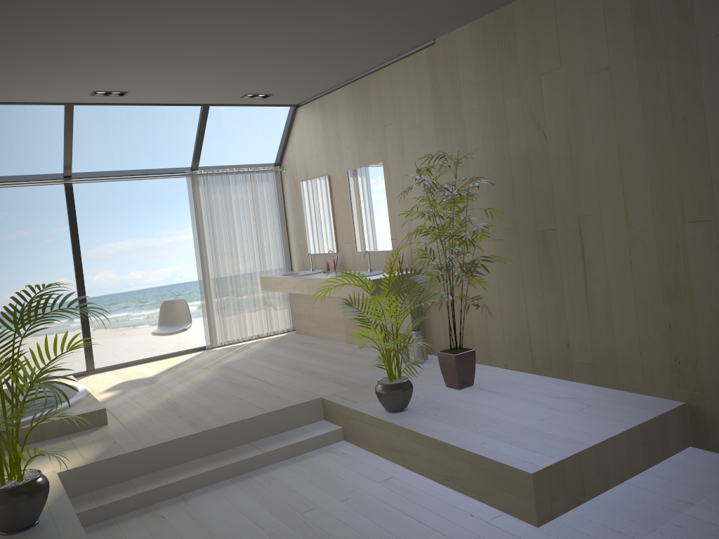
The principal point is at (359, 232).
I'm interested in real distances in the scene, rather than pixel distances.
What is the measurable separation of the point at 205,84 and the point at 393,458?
382cm

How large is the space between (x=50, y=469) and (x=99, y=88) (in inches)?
131

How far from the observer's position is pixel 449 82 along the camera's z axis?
16.9 ft

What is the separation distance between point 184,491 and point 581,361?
9.10 feet

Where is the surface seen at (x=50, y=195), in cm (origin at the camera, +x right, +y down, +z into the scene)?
(-783, -93, 1578)

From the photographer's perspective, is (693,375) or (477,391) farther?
(477,391)

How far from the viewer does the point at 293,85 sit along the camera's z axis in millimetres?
6365

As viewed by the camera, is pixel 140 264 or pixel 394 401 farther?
pixel 140 264

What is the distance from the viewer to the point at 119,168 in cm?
1654

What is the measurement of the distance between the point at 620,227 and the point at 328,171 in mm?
3647

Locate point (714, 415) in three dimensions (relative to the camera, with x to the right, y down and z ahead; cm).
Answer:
(205, 106, 359)

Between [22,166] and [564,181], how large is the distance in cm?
1493

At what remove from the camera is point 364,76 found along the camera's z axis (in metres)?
6.16

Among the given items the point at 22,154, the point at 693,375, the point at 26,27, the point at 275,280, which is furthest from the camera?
the point at 22,154

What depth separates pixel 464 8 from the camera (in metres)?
4.53

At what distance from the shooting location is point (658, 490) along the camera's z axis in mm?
3222

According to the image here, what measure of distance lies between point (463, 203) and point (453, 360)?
120cm

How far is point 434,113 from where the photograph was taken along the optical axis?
5344mm

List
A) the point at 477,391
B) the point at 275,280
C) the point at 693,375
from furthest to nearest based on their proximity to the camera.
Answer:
the point at 275,280, the point at 477,391, the point at 693,375

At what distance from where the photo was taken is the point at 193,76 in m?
5.57

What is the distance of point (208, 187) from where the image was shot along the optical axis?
24.0ft

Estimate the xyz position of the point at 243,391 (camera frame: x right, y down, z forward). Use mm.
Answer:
(-963, 1326, 5181)

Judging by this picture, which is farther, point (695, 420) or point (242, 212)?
point (242, 212)
